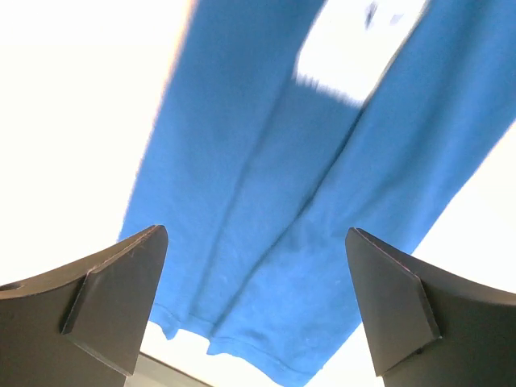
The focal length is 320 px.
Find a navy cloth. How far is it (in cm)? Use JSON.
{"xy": [260, 169], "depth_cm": 23.7}
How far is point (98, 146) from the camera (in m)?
0.242
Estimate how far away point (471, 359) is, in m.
0.062
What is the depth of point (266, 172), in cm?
23.7
